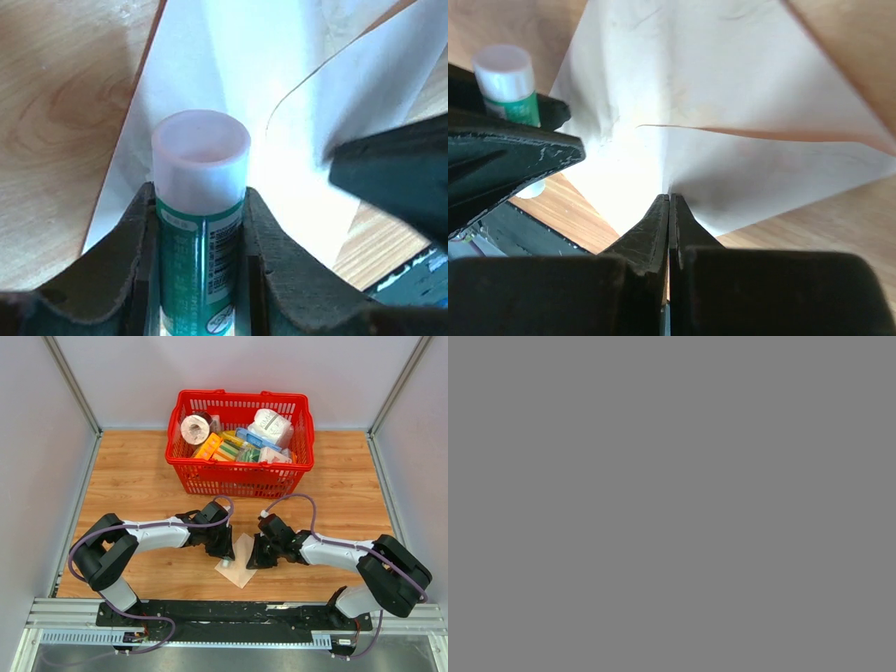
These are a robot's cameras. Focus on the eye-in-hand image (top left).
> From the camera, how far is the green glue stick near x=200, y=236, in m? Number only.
0.108
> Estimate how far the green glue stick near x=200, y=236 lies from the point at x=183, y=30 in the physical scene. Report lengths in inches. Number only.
2.0
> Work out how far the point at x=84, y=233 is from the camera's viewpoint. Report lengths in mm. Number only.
149
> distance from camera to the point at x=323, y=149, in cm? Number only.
18.1
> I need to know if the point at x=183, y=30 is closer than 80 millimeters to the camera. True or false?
False
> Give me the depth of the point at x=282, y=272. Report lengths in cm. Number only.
8.9
